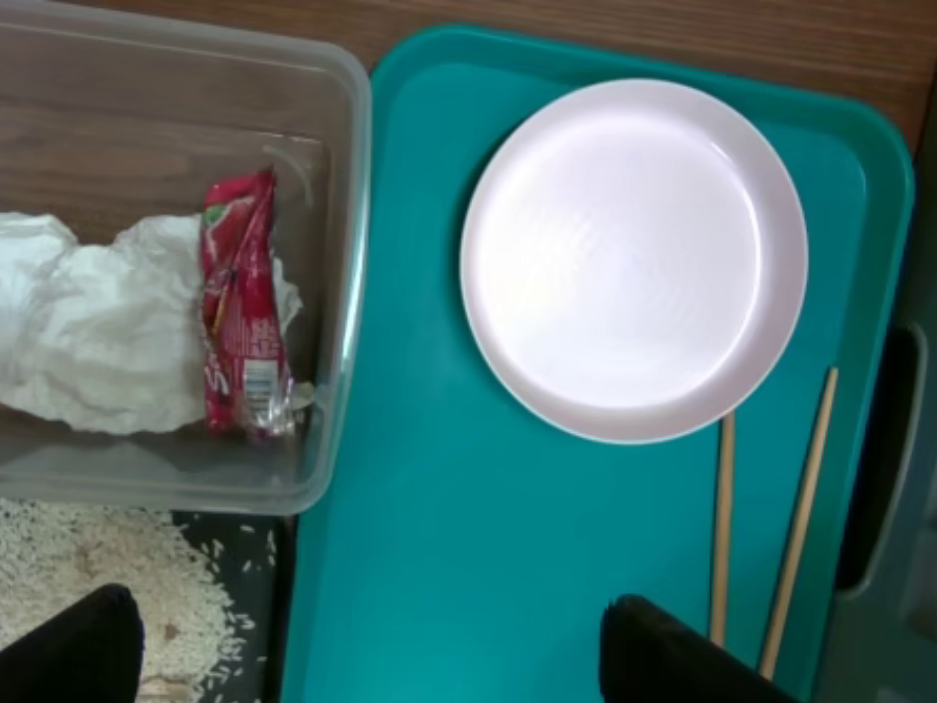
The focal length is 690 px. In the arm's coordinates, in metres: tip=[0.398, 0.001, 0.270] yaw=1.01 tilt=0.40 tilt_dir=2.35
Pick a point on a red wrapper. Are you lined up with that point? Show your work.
Red wrapper: pixel (249, 382)
Spot straight below the gripper: (330, 432)
Gap right in the picture ≈ -0.037 m
Gap up in the picture ≈ 0.016 m
Picture right, in the arm's axes = (cos(yaw), sin(yaw)) = (cos(1.01), sin(1.01)) = (0.532, 0.847)
Picture up, in the arm's axes = (-sin(yaw), cos(yaw)) = (-0.847, 0.532)
Move = gap right · picture right + gap up · picture up = -0.037 · (0.532, 0.847) + 0.016 · (-0.847, 0.532) = (-0.033, -0.023) m
Target = tip + move = (0.398, 0.001) + (-0.033, -0.023) = (0.365, -0.022) m
Length of the move = √((-0.033)² + (-0.023)²) = 0.040 m
Lined up (within 0.02 m)? 0.040 ≥ 0.02, so no
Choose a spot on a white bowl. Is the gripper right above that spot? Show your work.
White bowl: pixel (636, 232)
Spot straight below the gripper: (330, 432)
Gap right in the picture ≈ 0.168 m
Gap up in the picture ≈ 0.095 m
Picture right, in the arm's axes = (cos(yaw), sin(yaw)) = (cos(1.01), sin(1.01)) = (0.532, 0.847)
Picture up, in the arm's axes = (-sin(yaw), cos(yaw)) = (-0.847, 0.532)
Move = gap right · picture right + gap up · picture up = 0.168 · (0.532, 0.847) + 0.095 · (-0.847, 0.532) = (0.009, 0.193) m
Target = tip + move = (0.398, 0.001) + (0.009, 0.193) = (0.407, 0.194) m
Length of the move = √(0.009² + 0.193²) = 0.193 m
Lined up (within 0.02 m)? 0.193 ≥ 0.02, so no
